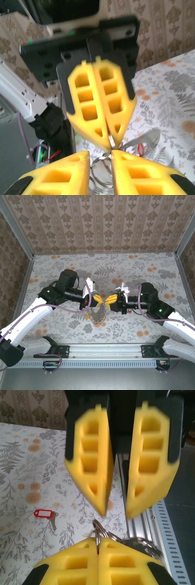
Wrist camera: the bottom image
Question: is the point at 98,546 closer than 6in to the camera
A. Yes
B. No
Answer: A. Yes

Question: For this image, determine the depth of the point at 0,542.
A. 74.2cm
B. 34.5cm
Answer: B. 34.5cm

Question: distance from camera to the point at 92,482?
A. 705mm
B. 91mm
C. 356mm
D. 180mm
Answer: B. 91mm

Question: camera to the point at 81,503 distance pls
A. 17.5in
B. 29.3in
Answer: A. 17.5in

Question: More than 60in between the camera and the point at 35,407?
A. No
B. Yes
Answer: A. No

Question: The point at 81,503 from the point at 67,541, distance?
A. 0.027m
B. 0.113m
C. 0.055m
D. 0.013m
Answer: B. 0.113m

